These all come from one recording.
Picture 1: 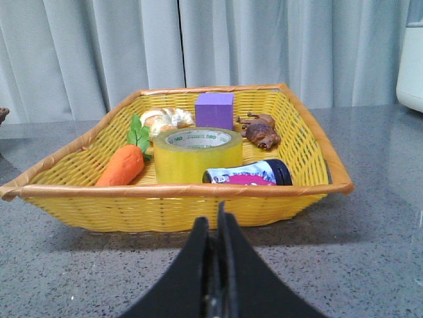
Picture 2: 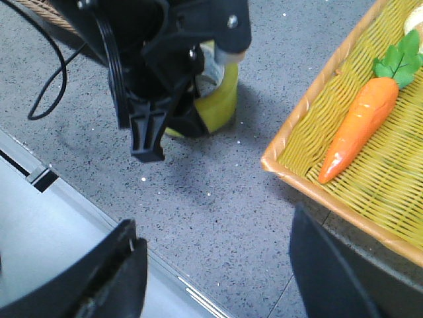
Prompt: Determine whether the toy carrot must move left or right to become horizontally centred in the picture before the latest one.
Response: right

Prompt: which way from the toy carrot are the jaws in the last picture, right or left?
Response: left

